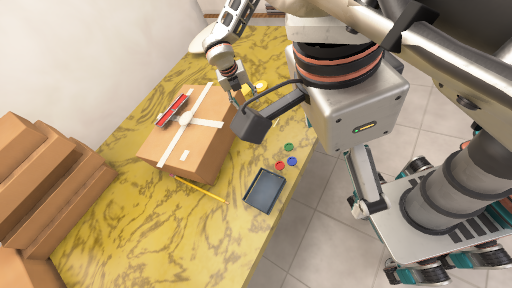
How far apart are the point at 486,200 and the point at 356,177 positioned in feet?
1.896

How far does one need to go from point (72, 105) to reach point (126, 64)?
21.21 inches

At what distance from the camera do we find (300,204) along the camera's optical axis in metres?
1.544

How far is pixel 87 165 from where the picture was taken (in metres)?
1.091

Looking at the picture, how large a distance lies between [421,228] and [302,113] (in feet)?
2.202

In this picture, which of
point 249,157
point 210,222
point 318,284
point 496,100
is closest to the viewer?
point 496,100

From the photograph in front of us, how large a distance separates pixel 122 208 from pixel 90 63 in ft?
4.168

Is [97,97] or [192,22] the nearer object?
[97,97]

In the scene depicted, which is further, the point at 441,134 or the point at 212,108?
the point at 441,134

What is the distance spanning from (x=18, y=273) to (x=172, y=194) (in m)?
0.709

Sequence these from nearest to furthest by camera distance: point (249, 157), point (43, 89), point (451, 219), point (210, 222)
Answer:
1. point (451, 219)
2. point (210, 222)
3. point (249, 157)
4. point (43, 89)

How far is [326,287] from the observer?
4.084 feet

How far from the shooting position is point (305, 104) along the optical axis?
197 mm

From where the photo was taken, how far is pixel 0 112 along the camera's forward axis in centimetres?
132.6

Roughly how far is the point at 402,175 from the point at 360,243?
530 millimetres

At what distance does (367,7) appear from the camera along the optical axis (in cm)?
6.5

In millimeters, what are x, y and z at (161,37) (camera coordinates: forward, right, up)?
(2009, -915, 1031)

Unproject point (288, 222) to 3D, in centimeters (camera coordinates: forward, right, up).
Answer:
(150.3, 23.5, -56.9)

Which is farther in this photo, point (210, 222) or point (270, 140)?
point (270, 140)

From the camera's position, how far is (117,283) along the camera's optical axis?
86.0cm

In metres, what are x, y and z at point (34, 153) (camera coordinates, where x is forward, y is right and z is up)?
(0.902, -0.963, -0.041)

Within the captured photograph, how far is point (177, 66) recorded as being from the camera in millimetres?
1651

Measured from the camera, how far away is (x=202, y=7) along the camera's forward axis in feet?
7.078
